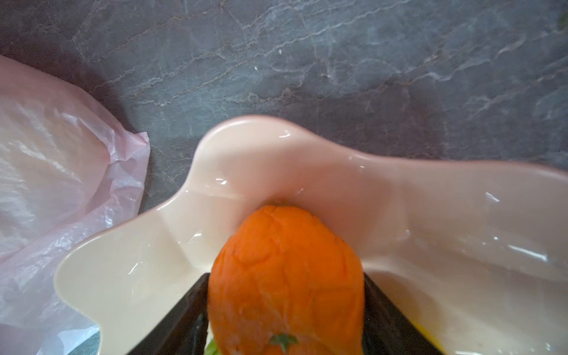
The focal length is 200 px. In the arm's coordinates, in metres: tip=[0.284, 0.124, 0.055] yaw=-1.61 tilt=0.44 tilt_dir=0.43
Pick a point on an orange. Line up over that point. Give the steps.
Orange: pixel (287, 276)
Where the gripper would land: (278, 286)
Error right in the image ~ 0.008 m
Error up in the image ~ 0.019 m
Image right, in the arm's axes = (cos(yaw), sin(yaw)) = (cos(-1.61), sin(-1.61)) = (-0.039, -0.999)
Image up, in the arm's axes = (-sin(yaw), cos(yaw)) = (0.999, -0.039)
Move = error right * image right + error up * image up = 0.008 * (-0.039, -0.999) + 0.019 * (0.999, -0.039) = (0.019, -0.009) m
Goal = tip + move = (0.284, 0.124) + (0.019, -0.009) = (0.303, 0.115) m
Length of the move = sqrt(0.019**2 + (-0.009)**2) = 0.021 m
Lined up before moving (within 0.02 m)? 0.021 >= 0.02, so no
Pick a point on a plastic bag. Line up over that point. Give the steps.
Plastic bag: pixel (74, 163)
Where the gripper would land: (278, 286)
Error right in the image ~ -0.130 m
Error up in the image ~ 0.054 m
Image right, in the arm's axes = (cos(yaw), sin(yaw)) = (cos(-1.61), sin(-1.61)) = (-0.039, -0.999)
Image up, in the arm's axes = (-sin(yaw), cos(yaw)) = (0.999, -0.039)
Move = error right * image right + error up * image up = -0.130 * (-0.039, -0.999) + 0.054 * (0.999, -0.039) = (0.059, 0.128) m
Goal = tip + move = (0.284, 0.124) + (0.059, 0.128) = (0.343, 0.252) m
Length of the move = sqrt(0.059**2 + 0.128**2) = 0.141 m
Lined up before moving (within 0.02 m)? 0.141 >= 0.02, so no
